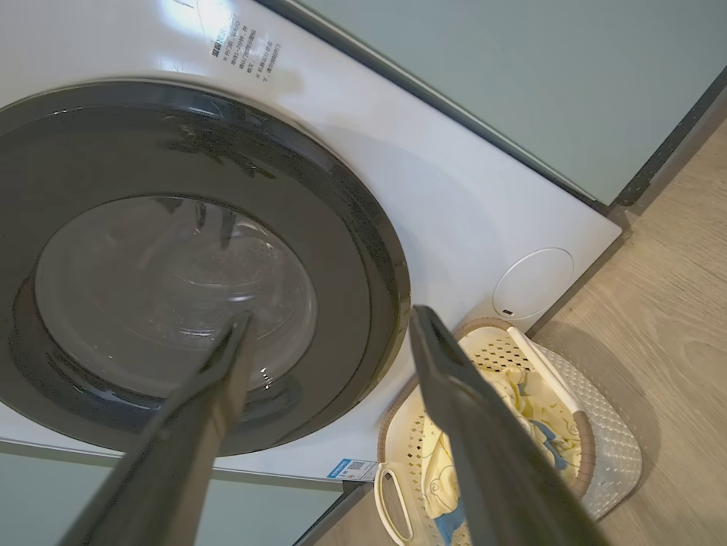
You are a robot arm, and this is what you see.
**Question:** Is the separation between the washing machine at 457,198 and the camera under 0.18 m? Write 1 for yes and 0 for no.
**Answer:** 0

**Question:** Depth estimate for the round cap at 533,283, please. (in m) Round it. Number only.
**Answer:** 0.48

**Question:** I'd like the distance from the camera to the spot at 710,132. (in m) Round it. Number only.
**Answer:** 0.45

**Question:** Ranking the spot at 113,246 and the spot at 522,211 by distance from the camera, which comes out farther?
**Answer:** spot at 522,211

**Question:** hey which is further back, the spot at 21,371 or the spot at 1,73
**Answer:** spot at 21,371

